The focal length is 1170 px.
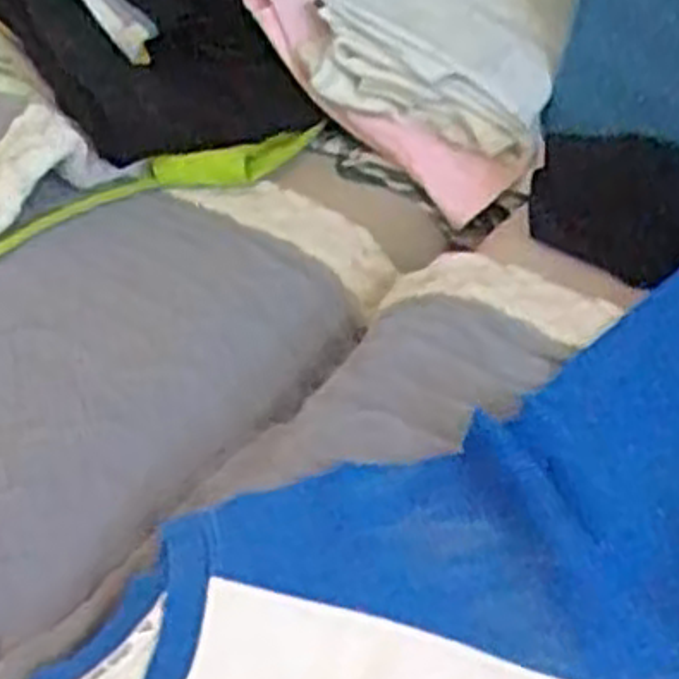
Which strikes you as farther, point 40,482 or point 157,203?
point 157,203

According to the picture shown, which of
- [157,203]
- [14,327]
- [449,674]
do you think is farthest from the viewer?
[157,203]

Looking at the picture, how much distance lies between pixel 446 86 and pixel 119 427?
0.941 ft

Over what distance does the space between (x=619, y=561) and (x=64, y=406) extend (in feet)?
0.788

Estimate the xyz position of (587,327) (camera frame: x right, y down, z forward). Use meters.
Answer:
(0.111, -0.006, 0.539)

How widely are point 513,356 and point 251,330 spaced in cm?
12.6

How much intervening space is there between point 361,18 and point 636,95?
0.540ft

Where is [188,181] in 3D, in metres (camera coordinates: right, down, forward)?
(-0.085, -0.089, 0.654)

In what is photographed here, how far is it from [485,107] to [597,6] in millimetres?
87

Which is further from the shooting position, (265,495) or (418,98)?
(418,98)

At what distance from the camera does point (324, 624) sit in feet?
1.350

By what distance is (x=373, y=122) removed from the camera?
2.217ft

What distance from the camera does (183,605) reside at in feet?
1.393

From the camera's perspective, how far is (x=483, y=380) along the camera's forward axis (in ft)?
1.677

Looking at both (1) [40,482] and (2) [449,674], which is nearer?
(2) [449,674]

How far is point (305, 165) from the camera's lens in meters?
0.697

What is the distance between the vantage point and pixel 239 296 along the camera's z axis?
583 mm

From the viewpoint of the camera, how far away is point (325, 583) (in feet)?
1.430

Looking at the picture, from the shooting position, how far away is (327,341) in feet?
1.892

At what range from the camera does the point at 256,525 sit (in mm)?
456

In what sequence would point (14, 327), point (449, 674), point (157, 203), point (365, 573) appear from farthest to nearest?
point (157, 203) → point (14, 327) → point (365, 573) → point (449, 674)

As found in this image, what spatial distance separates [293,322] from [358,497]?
0.140 metres

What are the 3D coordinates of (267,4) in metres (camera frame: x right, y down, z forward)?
(-0.043, -0.202, 0.696)
